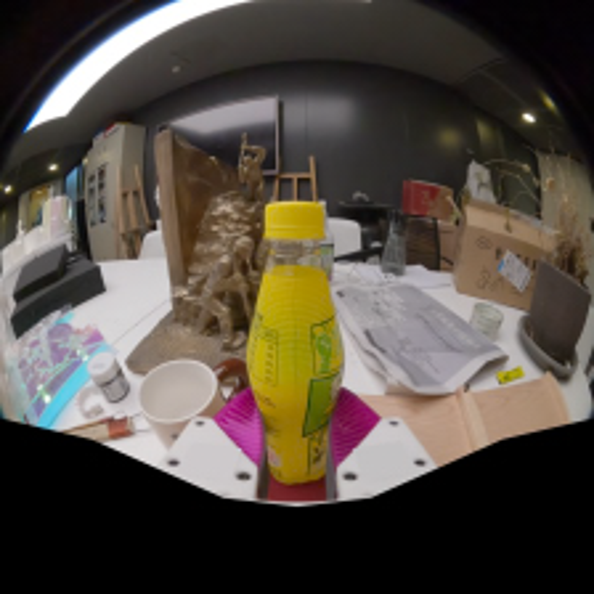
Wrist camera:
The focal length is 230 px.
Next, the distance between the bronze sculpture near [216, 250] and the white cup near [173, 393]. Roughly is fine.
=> 0.27 m.
